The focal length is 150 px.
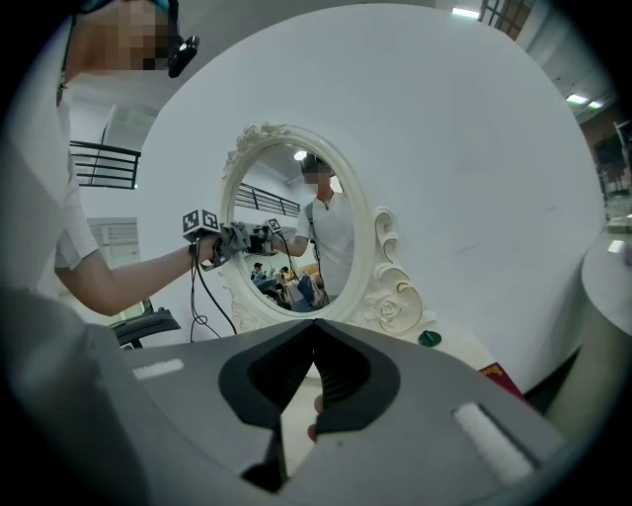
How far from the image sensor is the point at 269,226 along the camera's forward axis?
525mm

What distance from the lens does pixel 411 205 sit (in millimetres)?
316

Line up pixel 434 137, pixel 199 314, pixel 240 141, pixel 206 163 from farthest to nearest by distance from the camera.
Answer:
pixel 199 314, pixel 206 163, pixel 240 141, pixel 434 137

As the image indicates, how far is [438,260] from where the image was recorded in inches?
11.99

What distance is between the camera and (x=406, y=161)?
308 millimetres

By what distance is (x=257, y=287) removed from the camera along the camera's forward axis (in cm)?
53.6

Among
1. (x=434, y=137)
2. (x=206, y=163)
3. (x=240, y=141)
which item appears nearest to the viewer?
(x=434, y=137)

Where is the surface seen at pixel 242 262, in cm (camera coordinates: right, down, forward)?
(-28.7, 5.8, 54.8)

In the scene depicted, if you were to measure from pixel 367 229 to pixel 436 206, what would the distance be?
18.6 cm

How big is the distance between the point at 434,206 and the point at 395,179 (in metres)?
0.12

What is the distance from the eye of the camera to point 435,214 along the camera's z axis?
29.9cm

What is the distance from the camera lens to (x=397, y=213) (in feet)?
1.08

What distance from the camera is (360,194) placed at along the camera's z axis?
33.3cm

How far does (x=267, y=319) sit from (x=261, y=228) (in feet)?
1.06

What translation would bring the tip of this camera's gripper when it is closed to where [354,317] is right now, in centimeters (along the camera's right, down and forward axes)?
(11.0, 13.6, 26.7)

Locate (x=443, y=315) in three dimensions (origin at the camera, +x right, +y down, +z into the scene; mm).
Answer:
(339, 180, 303)

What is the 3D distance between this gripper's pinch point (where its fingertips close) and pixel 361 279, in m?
0.27

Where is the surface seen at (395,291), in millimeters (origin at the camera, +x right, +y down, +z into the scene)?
(194, 106, 332)

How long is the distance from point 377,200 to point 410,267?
0.599ft

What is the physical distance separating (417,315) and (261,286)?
1.671 feet

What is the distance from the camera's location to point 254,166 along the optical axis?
494 mm

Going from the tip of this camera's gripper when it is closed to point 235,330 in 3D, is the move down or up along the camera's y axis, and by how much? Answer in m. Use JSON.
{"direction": "down", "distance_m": 0.291}

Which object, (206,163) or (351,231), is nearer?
(351,231)

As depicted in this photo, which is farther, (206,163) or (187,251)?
(206,163)

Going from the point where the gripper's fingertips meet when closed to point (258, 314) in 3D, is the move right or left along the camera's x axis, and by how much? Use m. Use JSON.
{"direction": "left", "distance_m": 0.196}

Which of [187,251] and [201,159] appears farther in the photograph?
[201,159]

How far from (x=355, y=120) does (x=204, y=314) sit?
3.426 feet
